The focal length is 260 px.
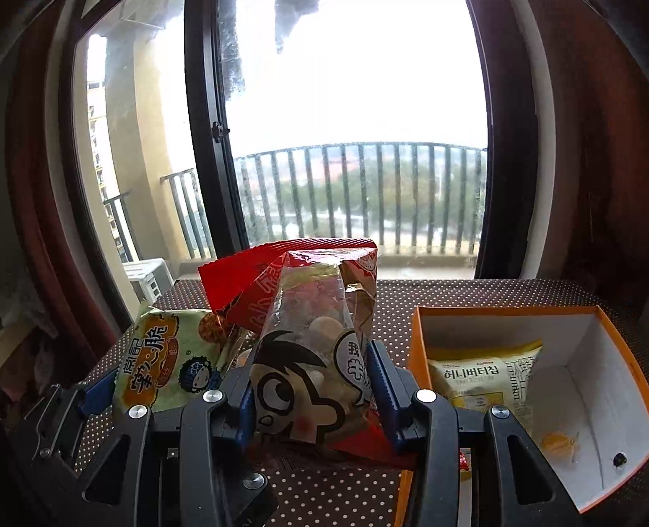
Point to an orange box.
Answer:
[614,329]

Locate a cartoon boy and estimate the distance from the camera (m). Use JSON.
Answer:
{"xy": [305, 353], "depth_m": 0.085}

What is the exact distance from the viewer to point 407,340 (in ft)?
1.120

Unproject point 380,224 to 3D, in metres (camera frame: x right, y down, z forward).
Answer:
(0.146, -0.103, 0.668)

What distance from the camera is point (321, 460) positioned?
2.78 inches

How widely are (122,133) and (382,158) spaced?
235.0 centimetres

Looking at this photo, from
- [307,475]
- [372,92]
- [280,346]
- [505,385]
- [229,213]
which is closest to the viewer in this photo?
[280,346]

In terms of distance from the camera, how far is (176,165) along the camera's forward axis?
1.771 metres

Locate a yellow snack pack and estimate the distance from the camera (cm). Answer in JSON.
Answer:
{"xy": [484, 375], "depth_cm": 16.8}

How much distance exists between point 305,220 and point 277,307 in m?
0.607

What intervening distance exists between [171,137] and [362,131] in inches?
69.83

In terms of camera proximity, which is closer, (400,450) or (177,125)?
(400,450)

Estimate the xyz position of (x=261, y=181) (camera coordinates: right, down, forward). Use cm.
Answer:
(-16.5, -22.0, 64.8)

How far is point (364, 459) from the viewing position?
0.068 metres

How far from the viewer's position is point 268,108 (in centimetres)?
55.1

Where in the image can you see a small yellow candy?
(557,443)

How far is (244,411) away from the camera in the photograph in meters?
0.067

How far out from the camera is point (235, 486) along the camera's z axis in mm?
45

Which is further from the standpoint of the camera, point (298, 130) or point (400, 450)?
point (298, 130)

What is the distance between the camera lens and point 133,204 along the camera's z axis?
6.088ft

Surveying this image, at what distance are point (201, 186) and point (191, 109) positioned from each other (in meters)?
0.210
